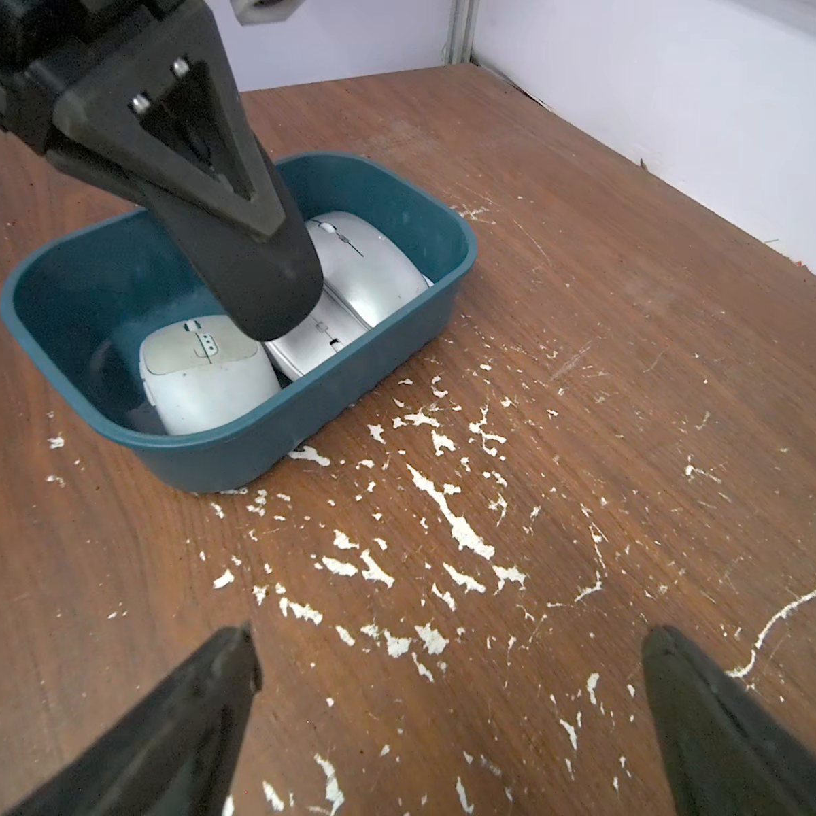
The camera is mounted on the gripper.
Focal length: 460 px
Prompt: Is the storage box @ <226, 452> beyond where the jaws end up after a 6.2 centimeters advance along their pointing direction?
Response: Yes.

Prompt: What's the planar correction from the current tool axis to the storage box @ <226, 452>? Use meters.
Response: left by 0.098; down by 0.024

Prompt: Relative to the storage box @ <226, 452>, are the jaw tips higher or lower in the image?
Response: Lower.

